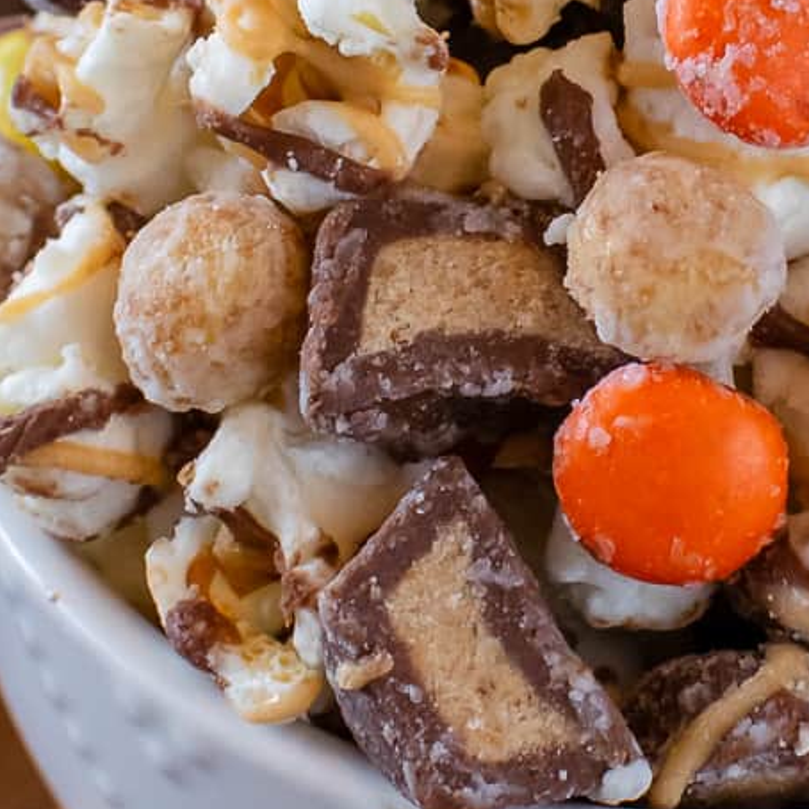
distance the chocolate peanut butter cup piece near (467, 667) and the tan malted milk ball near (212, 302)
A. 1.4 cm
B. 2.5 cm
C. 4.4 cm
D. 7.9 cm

B

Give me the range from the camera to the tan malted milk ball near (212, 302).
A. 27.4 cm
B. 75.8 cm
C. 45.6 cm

A

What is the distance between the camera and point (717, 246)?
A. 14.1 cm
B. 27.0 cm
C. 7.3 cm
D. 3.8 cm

B

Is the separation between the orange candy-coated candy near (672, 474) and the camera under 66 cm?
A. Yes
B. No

A

